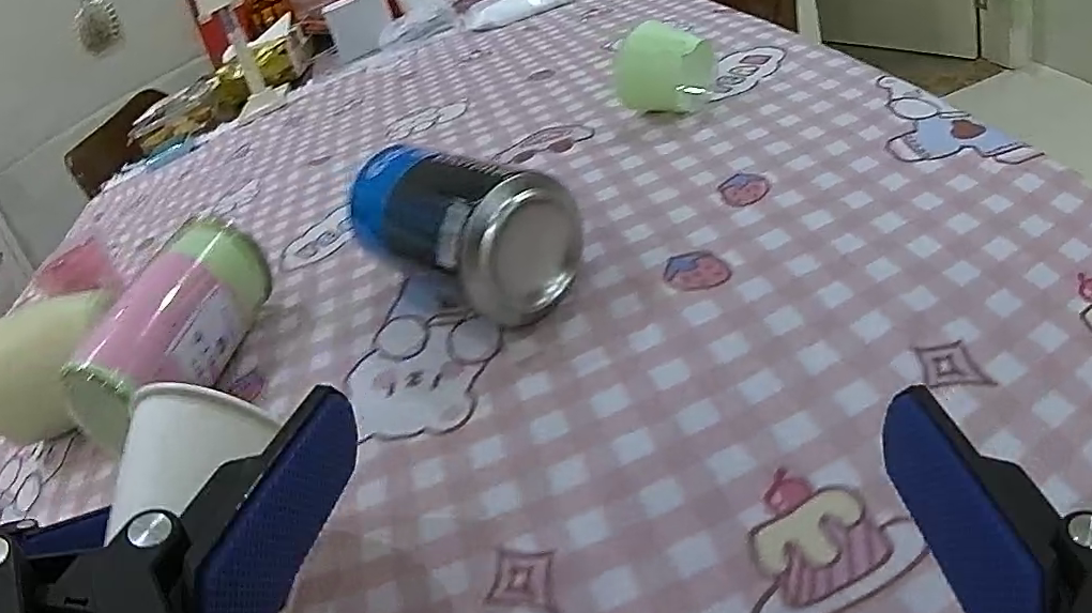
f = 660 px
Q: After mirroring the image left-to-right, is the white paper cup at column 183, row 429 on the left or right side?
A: right
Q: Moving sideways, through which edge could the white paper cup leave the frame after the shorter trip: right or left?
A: left
